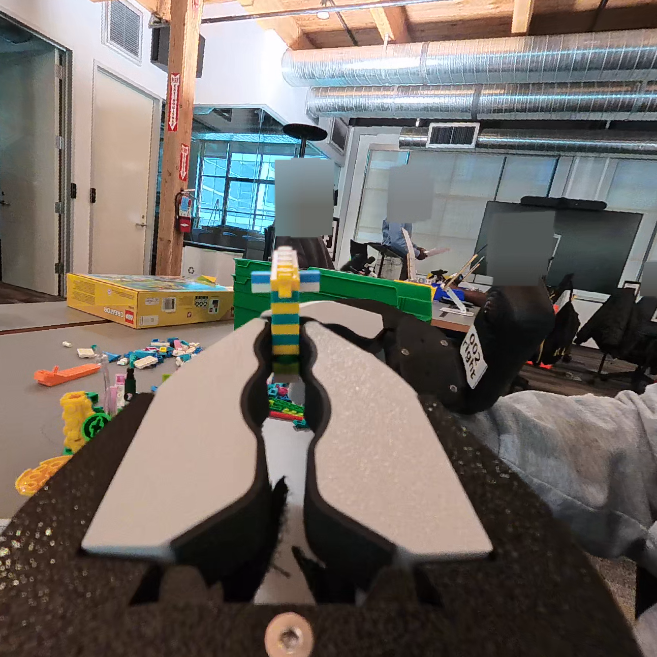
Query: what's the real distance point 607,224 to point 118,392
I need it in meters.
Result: 6.12 m.
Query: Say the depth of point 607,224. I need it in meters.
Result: 5.26 m.
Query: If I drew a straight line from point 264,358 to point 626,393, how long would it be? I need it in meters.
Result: 0.42 m.
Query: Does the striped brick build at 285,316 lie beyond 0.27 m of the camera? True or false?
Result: False.
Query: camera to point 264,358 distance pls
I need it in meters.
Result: 0.12 m.
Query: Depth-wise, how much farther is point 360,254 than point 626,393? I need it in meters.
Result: 3.09 m.
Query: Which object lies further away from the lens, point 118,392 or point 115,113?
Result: Point 115,113.
